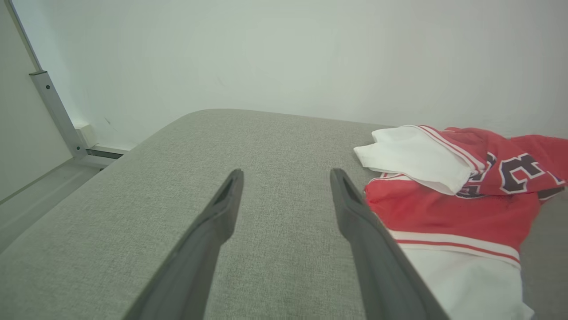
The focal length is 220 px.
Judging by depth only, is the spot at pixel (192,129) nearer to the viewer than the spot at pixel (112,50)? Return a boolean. true
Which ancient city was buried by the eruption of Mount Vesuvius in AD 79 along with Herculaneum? Pompeii was buried by the eruption along with Herculaneum.
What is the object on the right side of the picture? It is a red and white piece of clothing with dark lettering on it.
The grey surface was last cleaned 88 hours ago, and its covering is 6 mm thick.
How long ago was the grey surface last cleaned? The grey surface was last cleaned 88 hours ago.
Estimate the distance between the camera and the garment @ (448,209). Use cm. 22.2 cm
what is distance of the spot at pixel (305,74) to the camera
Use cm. 59.3 cm
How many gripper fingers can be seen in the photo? Two.
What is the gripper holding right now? The gripper isn't holding anything; its fingers are open and empty.
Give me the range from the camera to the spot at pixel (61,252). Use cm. 19.7 cm
